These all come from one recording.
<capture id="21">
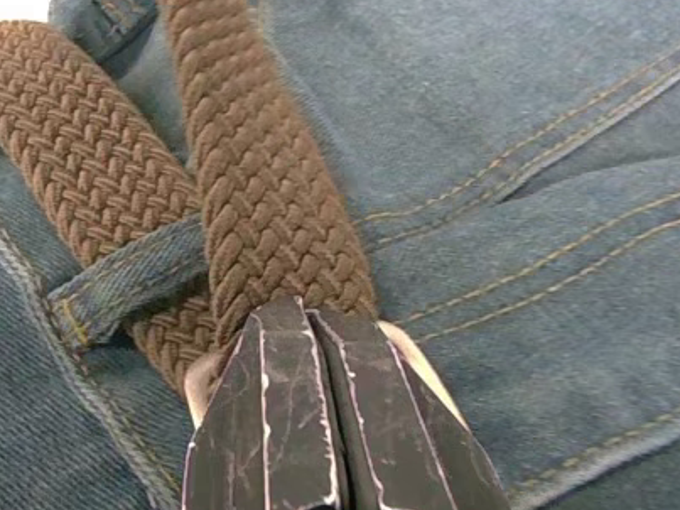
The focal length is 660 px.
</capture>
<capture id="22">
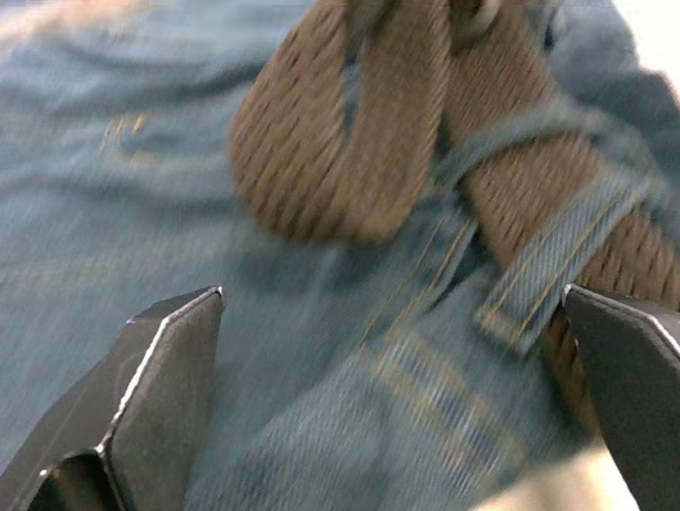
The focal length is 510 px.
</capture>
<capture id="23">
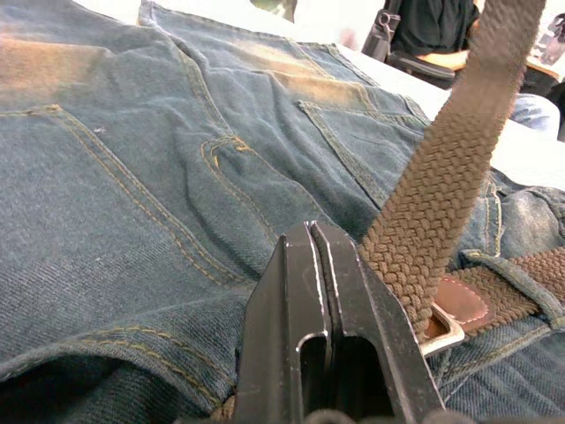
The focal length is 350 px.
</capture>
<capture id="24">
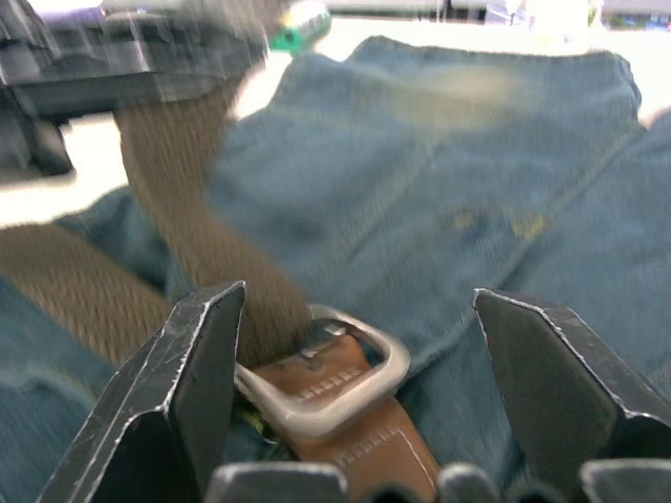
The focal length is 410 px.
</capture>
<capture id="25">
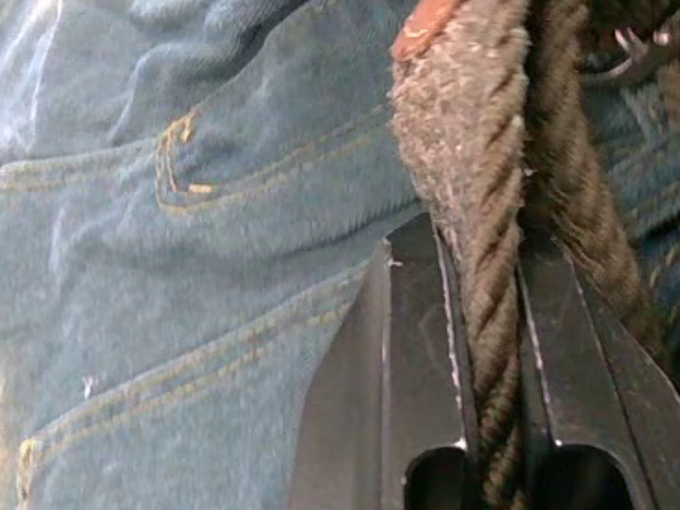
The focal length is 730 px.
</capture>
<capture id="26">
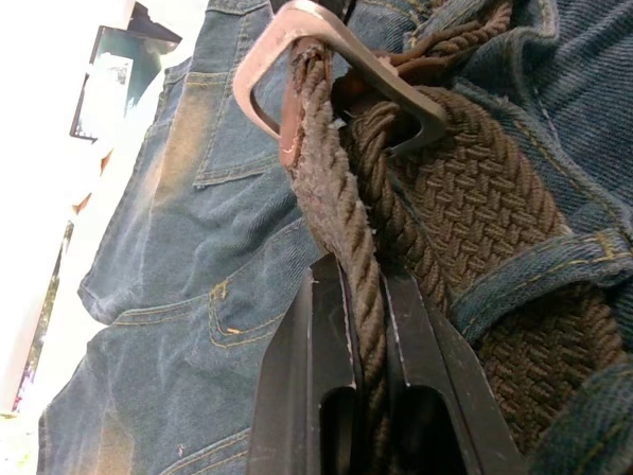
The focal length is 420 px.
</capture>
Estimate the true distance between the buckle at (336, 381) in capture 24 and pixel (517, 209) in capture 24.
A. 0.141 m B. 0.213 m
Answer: A.
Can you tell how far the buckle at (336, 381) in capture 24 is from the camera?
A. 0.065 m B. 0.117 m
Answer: B.
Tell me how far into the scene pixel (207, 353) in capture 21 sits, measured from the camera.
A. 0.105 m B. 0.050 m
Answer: A.
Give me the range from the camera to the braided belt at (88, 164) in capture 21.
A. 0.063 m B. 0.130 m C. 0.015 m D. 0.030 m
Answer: B.
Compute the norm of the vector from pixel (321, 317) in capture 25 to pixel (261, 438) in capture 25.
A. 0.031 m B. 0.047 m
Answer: A.
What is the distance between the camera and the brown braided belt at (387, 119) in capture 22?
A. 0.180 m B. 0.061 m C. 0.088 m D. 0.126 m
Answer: D.
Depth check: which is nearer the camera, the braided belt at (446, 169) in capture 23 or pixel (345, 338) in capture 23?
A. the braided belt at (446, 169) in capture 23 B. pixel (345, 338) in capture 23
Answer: B.
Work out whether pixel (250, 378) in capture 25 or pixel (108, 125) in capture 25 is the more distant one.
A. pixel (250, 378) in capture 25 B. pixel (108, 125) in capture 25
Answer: B.
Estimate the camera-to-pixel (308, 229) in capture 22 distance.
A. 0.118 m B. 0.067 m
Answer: A.
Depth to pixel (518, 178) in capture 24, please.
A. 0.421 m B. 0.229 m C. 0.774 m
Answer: B.
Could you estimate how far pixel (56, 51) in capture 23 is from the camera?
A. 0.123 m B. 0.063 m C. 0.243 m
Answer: C.
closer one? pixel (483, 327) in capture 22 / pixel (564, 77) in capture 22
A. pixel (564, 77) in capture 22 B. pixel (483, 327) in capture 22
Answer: B.
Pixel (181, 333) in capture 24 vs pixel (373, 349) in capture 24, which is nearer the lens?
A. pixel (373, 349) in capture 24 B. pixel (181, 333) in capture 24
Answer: B.
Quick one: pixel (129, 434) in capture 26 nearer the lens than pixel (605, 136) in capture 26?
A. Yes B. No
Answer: B.
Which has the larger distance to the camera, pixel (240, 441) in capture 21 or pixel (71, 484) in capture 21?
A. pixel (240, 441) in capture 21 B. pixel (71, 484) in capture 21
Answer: B.
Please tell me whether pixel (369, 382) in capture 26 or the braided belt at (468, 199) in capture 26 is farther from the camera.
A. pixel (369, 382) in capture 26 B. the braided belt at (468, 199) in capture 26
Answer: B.
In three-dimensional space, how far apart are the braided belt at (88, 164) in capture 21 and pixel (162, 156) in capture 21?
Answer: 0.015 m.
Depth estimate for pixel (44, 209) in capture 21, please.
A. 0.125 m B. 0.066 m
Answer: A.
